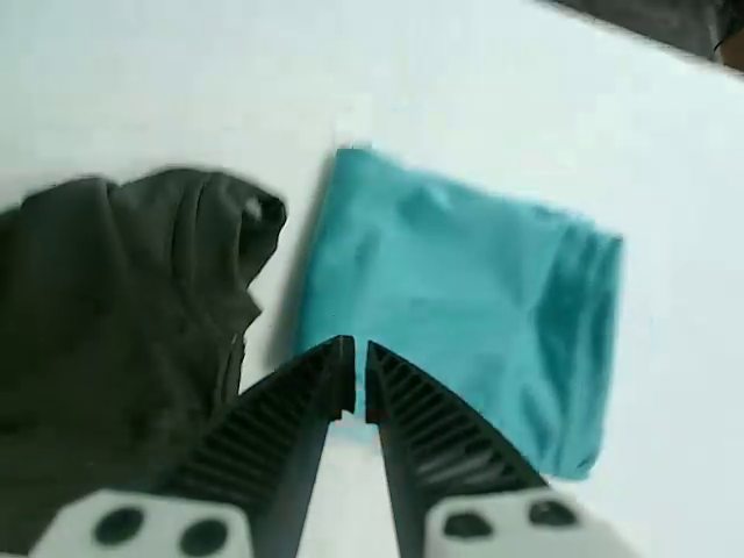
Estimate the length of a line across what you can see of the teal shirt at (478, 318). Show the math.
True size ≈ 15.9 cm
Endpoints: (306, 262), (611, 361)
Size in pixels = √((611 − 306)² + (361 − 262)²) = 321 px
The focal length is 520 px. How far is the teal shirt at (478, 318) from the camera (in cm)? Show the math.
Distance from the camera = focal length × true size ÷ size in pixels = 520 × 15.9 ÷ 321 = 25.8 cm
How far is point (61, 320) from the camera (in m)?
0.212
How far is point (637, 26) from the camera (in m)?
1.497
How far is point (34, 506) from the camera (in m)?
0.203
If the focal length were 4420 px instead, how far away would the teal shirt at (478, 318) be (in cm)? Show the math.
Distance from the camera = focal length × true size ÷ size in pixels = 4420 × 15.9 ÷ 321 = 218.9 cm
